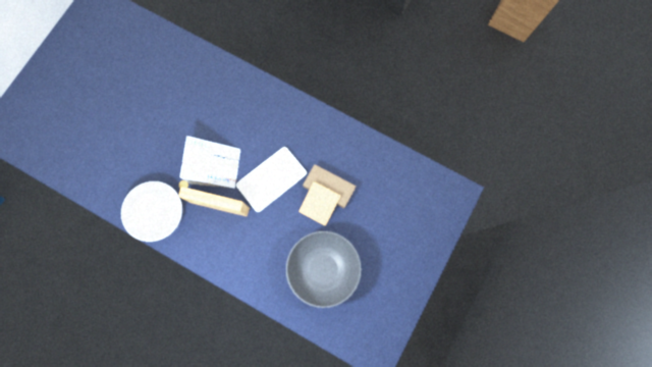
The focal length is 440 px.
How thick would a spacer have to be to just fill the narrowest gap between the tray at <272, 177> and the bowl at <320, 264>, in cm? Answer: 14 centimetres.
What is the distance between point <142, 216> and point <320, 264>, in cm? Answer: 48 centimetres.
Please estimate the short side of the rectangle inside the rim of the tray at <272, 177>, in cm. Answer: 9 centimetres.
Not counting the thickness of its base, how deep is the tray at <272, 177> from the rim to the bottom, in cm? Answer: 1 centimetre.
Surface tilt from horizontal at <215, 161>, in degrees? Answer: 34 deg.
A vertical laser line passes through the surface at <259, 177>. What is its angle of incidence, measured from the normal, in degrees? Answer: 1 deg.
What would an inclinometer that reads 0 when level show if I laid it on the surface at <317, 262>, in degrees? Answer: 1 deg.
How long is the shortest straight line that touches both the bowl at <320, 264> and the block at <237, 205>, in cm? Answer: 15 centimetres.
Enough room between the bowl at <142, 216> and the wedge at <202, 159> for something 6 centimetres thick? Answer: No.
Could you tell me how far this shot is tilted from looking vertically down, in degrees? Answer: 12 deg.
